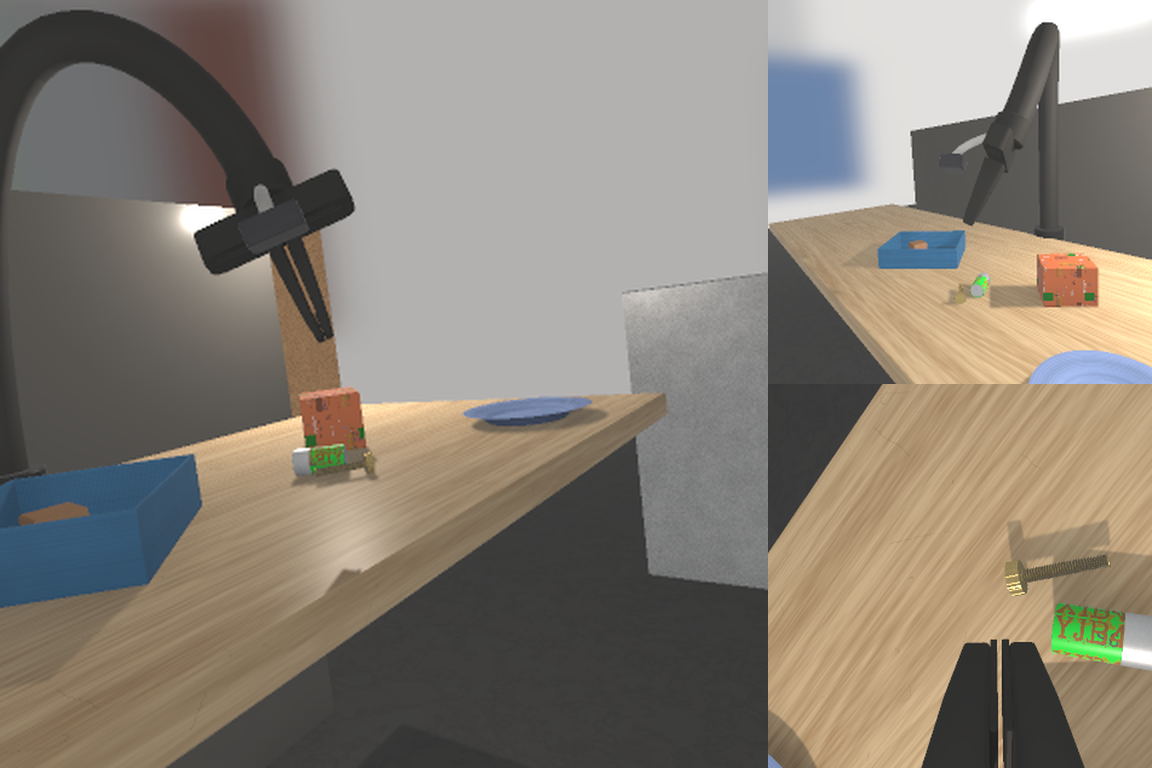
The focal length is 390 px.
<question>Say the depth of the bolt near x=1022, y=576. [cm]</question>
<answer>20.8 cm from the camera.</answer>
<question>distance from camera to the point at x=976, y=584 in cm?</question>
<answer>It's roughly 23.2 cm from the lens.</answer>
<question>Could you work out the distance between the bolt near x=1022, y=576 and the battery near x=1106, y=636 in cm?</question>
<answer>It comes to 5.3 cm.</answer>
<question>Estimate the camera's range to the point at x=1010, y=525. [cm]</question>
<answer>The depth is 22.2 cm.</answer>
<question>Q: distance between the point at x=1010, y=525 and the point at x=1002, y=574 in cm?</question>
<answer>It comes to 2.9 cm.</answer>
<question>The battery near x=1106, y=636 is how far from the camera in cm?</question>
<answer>Estimated at 18.1 cm.</answer>
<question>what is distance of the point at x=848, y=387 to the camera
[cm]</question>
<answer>The camera is 102.9 cm from the point at x=848, y=387.</answer>
